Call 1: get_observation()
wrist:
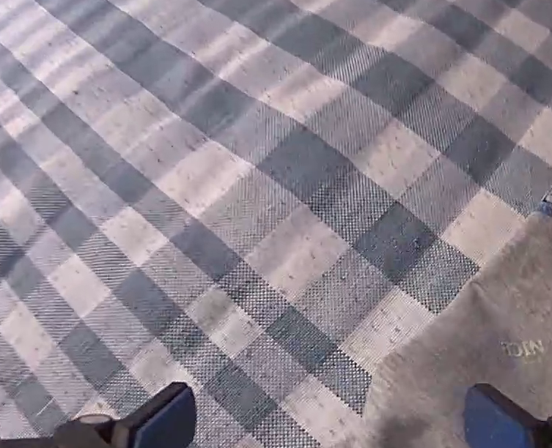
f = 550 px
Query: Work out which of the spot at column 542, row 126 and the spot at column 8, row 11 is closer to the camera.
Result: the spot at column 542, row 126
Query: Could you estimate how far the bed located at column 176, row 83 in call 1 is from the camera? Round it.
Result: 25 cm
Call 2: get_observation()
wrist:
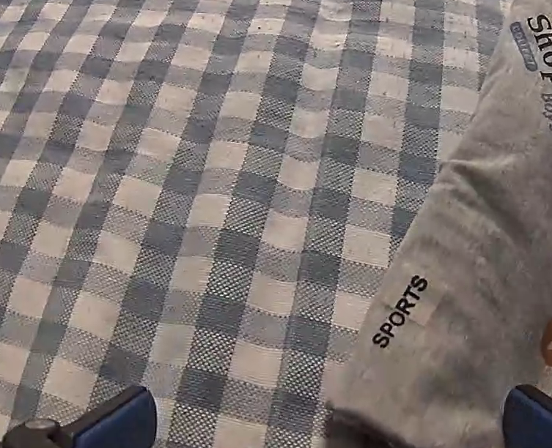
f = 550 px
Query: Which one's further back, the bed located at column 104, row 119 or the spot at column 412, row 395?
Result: the bed located at column 104, row 119
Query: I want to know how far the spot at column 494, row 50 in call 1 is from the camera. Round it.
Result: 26 cm
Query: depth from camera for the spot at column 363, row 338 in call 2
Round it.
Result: 15 cm
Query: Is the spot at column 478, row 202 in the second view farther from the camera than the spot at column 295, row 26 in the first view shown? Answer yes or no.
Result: no
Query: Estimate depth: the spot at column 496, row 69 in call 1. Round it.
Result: 25 cm
